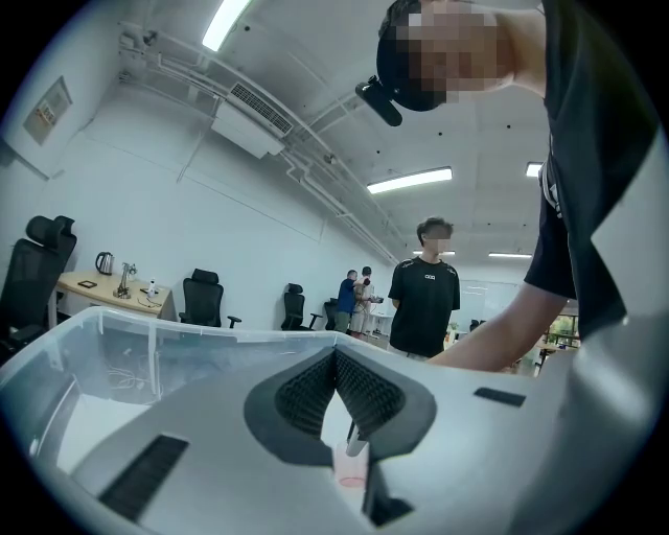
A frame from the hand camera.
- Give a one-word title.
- Workspace
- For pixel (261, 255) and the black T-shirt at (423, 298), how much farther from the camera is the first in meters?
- ~1.50 m
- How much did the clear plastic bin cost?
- I can't tell the bin's price from the photo.
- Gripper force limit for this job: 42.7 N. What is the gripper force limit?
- The gripper force limit is 42.7 N.
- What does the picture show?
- A fisheye view over a gripper and a clear plastic bin shows a white room with office chairs, a small table and several people.
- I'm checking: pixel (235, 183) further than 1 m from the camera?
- Yes
